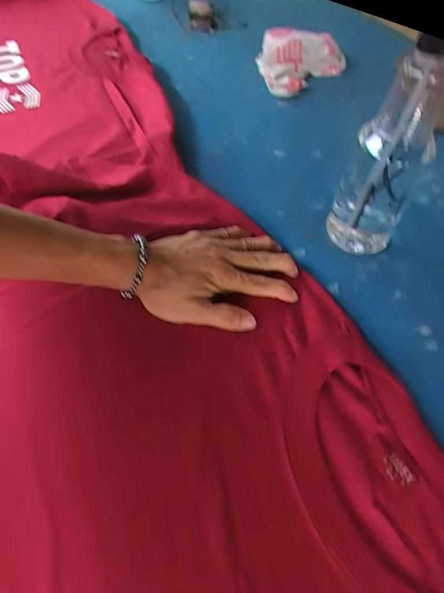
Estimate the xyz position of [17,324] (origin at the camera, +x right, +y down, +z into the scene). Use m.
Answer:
(-0.185, 0.025, 0.324)

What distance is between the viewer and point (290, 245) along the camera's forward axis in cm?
39.0

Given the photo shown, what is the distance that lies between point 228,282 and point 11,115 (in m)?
0.47

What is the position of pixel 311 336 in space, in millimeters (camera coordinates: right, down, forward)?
(79, 36, 319)

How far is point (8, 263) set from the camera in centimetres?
29.0

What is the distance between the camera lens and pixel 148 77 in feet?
1.83

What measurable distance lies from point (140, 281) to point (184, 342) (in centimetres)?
6.8

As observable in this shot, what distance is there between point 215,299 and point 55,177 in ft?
0.72

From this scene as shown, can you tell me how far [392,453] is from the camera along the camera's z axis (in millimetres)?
269

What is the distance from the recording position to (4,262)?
11.36 inches

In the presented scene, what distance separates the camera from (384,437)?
27.6cm

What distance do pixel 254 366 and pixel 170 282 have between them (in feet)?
0.35

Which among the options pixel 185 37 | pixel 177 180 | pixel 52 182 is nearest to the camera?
pixel 52 182

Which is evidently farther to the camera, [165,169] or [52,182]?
[165,169]

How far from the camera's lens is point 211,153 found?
1.594 feet

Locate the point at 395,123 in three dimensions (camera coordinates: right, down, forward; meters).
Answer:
(0.147, -0.147, 0.304)

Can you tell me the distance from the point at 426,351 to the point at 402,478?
0.383 feet

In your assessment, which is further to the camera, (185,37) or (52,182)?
(185,37)

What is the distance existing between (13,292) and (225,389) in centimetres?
22.4

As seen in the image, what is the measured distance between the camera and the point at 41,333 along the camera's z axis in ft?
1.05

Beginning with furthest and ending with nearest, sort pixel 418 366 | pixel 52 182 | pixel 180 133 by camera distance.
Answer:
1. pixel 180 133
2. pixel 52 182
3. pixel 418 366

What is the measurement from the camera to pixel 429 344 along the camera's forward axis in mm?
325

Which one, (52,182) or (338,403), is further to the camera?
(52,182)
